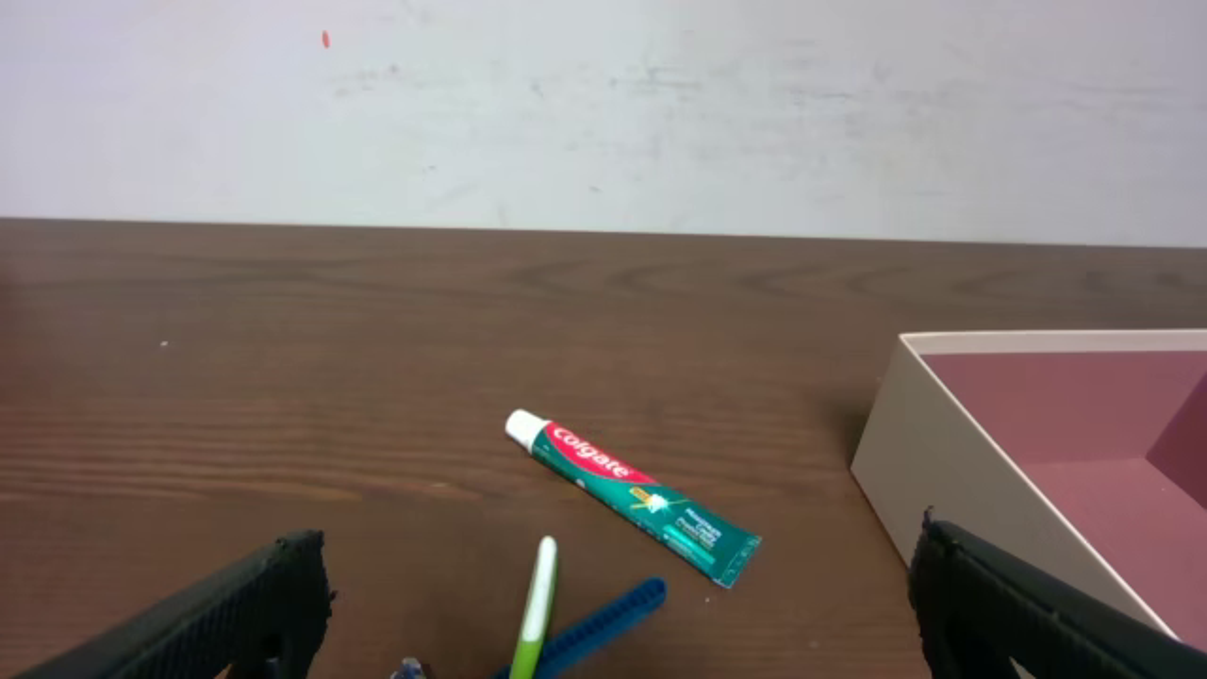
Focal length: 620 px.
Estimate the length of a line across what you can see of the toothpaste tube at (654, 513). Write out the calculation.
Real size ≈ 14.2 cm
Edge pixels: (506, 429), (743, 563)
Size in pixels = √((743 - 506)² + (563 - 429)²) = 272 px
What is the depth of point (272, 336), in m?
0.429
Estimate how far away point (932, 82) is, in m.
0.547
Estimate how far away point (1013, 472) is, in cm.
22.7
